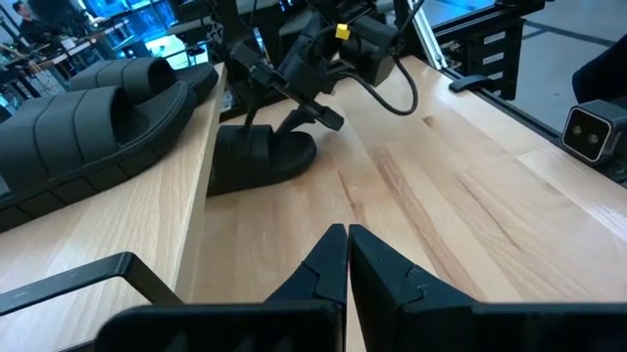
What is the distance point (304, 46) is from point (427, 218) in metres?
0.248

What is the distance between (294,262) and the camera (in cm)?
32.0

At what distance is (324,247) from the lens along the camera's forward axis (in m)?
0.085

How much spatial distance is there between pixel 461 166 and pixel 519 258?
0.129 meters

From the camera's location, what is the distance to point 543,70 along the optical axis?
85.33 inches

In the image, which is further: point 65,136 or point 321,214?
point 321,214

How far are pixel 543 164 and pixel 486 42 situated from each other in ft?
1.453

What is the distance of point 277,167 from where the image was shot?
1.388 feet

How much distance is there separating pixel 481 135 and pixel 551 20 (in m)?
3.326

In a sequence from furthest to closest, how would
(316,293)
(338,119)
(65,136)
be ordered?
(338,119)
(65,136)
(316,293)

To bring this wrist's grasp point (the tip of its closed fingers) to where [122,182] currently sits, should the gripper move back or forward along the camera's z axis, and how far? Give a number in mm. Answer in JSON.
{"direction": "forward", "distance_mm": 128}

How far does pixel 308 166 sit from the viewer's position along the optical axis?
1.417 feet

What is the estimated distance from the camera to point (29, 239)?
21.0 cm

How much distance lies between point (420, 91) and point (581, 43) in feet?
8.706

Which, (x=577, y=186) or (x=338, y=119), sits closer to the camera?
(x=577, y=186)

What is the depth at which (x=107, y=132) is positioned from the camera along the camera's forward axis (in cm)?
22.6

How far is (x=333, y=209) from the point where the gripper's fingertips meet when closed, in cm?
25.4

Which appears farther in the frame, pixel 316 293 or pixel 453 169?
pixel 453 169

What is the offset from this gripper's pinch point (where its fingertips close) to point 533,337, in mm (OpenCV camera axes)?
(14, -1, -74)

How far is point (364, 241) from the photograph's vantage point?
8.9 centimetres

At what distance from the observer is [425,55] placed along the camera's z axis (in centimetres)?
59.6

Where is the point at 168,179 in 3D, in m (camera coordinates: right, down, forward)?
(-0.102, 0.000, 0.218)

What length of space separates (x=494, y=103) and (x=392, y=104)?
14.7 centimetres

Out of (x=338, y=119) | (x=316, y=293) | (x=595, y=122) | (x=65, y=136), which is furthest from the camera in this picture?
(x=338, y=119)

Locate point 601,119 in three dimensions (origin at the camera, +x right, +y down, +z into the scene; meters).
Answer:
(0.251, -0.053, 0.277)

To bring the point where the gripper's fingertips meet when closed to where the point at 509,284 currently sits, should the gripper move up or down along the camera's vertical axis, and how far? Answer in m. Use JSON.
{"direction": "down", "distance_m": 0.061}

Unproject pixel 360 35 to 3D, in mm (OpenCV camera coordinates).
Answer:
(50, -167, 366)
